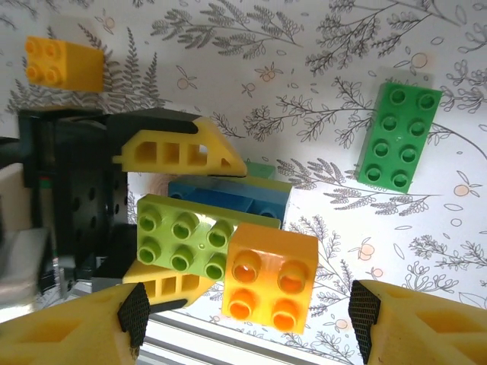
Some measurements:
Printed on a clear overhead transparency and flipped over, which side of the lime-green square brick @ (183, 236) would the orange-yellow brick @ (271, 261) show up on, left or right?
Left.
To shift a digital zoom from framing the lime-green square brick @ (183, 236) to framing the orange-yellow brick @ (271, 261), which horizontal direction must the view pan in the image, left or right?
Right.
